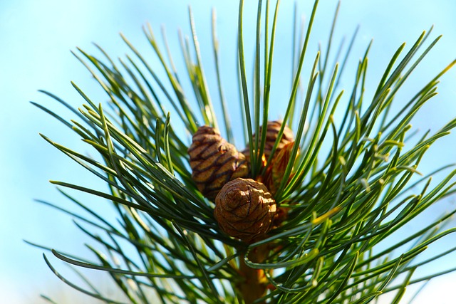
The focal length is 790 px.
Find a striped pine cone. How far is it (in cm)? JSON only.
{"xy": [214, 161], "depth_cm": 57.8}
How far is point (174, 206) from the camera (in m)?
0.55
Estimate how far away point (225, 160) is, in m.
0.58
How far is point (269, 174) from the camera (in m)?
0.59
